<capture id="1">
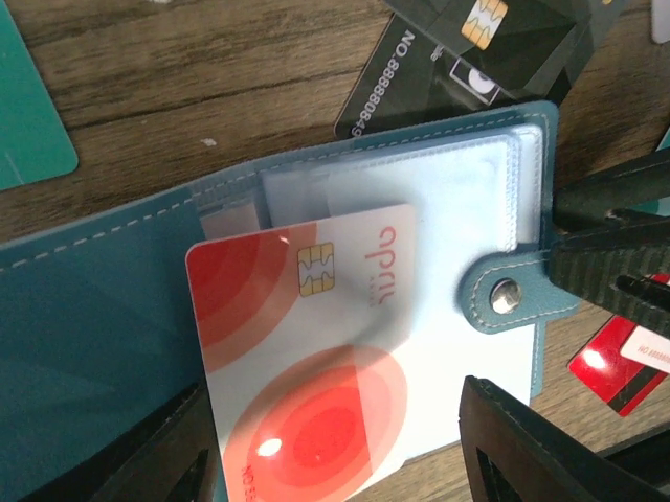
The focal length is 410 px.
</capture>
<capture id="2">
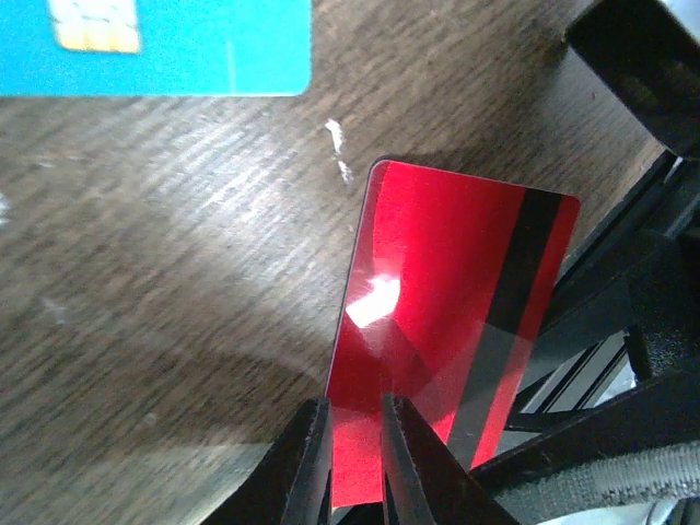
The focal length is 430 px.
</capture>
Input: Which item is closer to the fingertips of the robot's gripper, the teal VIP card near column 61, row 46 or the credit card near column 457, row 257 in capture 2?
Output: the credit card
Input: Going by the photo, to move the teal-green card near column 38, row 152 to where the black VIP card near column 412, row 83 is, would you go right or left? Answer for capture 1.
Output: right
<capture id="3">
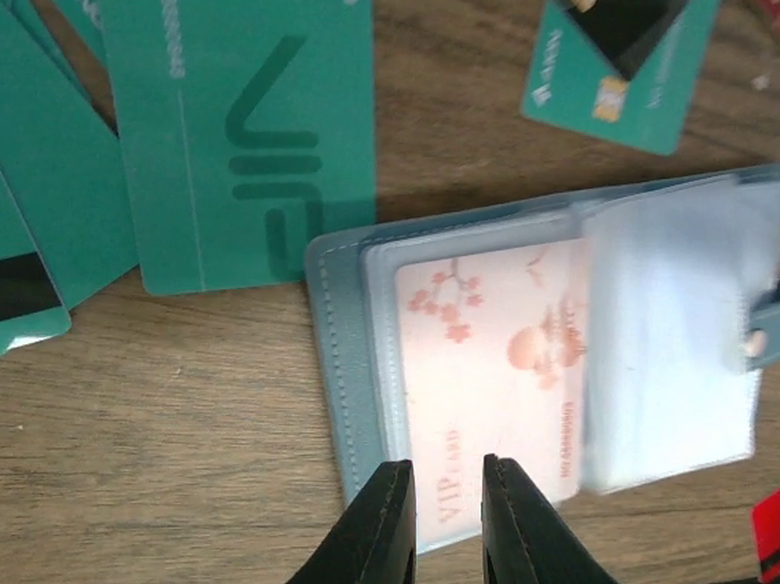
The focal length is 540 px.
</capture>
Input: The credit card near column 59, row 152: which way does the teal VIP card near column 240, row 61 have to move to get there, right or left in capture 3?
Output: left
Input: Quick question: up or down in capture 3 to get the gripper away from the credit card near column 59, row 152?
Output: down
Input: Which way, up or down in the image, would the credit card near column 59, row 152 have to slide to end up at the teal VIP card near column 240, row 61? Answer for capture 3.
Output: up
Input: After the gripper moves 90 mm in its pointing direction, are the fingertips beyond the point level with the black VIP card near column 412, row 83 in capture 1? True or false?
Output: true
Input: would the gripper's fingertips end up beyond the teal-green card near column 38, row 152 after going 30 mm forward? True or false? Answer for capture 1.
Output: true
